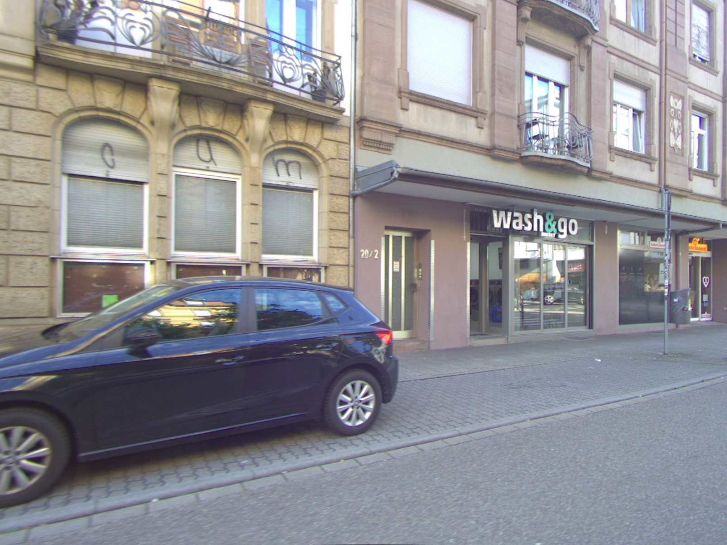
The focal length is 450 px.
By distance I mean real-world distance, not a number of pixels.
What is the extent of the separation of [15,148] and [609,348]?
10.6 meters

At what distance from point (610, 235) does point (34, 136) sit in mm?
12753

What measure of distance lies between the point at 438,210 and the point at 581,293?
539 cm

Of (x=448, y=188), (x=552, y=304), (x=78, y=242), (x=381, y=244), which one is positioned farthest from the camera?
(x=552, y=304)

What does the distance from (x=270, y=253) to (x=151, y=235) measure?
194cm

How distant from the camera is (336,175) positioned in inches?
325

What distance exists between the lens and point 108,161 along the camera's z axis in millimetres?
6745

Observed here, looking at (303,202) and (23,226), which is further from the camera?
(303,202)

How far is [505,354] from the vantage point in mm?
8356

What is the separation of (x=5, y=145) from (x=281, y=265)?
402 cm

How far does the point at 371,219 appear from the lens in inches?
333

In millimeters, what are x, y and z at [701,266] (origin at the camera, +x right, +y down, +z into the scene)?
(12514, -210, 16176)

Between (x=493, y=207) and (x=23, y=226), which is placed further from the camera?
(x=493, y=207)

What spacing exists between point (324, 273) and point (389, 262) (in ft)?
5.08

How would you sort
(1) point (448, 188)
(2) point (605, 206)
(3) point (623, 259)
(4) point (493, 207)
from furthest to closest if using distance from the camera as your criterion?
(3) point (623, 259) → (2) point (605, 206) → (4) point (493, 207) → (1) point (448, 188)

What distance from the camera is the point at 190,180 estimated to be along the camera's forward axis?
746 centimetres

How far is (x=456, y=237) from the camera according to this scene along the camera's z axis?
9.49 meters

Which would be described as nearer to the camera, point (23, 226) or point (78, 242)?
point (23, 226)

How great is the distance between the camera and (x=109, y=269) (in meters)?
6.55

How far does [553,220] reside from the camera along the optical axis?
33.7ft

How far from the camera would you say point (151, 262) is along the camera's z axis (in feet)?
22.3

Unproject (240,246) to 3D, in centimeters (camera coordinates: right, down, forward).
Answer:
(-204, -41, 750)

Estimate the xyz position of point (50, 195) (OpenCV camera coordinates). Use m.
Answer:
(-4.31, -1.01, 6.30)
